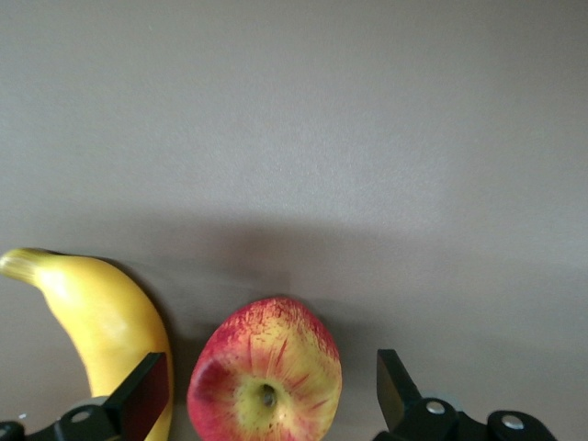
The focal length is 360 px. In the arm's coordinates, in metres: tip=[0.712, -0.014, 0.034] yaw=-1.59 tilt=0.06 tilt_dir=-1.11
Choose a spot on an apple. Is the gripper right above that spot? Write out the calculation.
Apple: at (266, 381)
Spot straight below the gripper: (274, 359)
Offset right in the image: about -0.004 m
Offset up in the image: about -0.005 m
Image right, in the arm's axes = (cos(yaw), sin(yaw)) = (cos(-1.59), sin(-1.59)) = (-0.019, -1.000)
Image up, in the arm's axes = (-sin(yaw), cos(yaw)) = (1.000, -0.019)
Move = offset right * image right + offset up * image up = -0.004 * (-0.019, -1.000) + (-0.005) * (1.000, -0.019) = (-0.005, 0.004) m
New position = tip + move = (0.712, -0.014) + (-0.005, 0.004) = (0.707, -0.010) m
Distance to move = sqrt((-0.005)^2 + 0.004^2) = 0.006 m
Lined up (within 0.02 m)? 0.006 < 0.02, so yes
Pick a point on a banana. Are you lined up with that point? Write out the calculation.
Banana: at (101, 322)
Spot straight below the gripper: (274, 359)
Offset right in the image: about -0.084 m
Offset up in the image: about 0.015 m
Image right, in the arm's axes = (cos(yaw), sin(yaw)) = (cos(-1.59), sin(-1.59)) = (-0.019, -1.000)
Image up, in the arm's axes = (-sin(yaw), cos(yaw)) = (1.000, -0.019)
Move = offset right * image right + offset up * image up = -0.084 * (-0.019, -1.000) + 0.015 * (1.000, -0.019) = (0.017, 0.084) m
New position = tip + move = (0.712, -0.014) + (0.017, 0.084) = (0.729, 0.070) m
Distance to move = sqrt(0.017^2 + 0.084^2) = 0.086 m
Lined up (within 0.02 m)? 0.086 >= 0.02, so no
